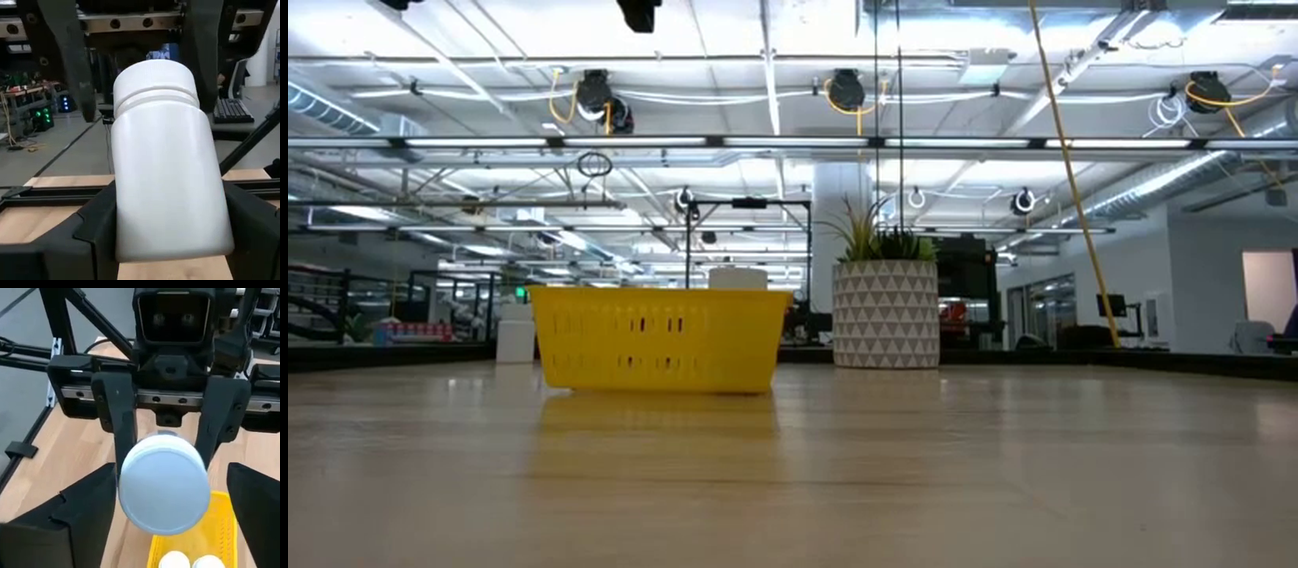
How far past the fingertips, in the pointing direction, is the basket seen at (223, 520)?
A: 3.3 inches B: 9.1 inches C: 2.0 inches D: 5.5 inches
B: 9.1 inches
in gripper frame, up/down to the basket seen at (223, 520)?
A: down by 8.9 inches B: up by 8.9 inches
A: down by 8.9 inches
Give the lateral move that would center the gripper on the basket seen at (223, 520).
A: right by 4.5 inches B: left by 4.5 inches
A: right by 4.5 inches
